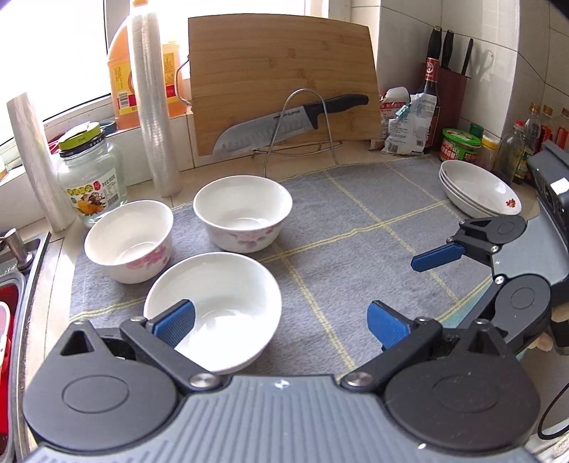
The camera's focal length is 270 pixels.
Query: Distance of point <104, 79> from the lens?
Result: 0.397 m
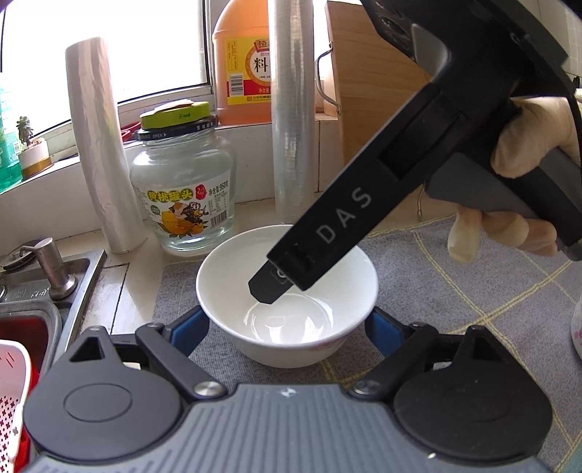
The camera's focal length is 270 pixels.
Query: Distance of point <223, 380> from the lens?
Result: 0.157 m
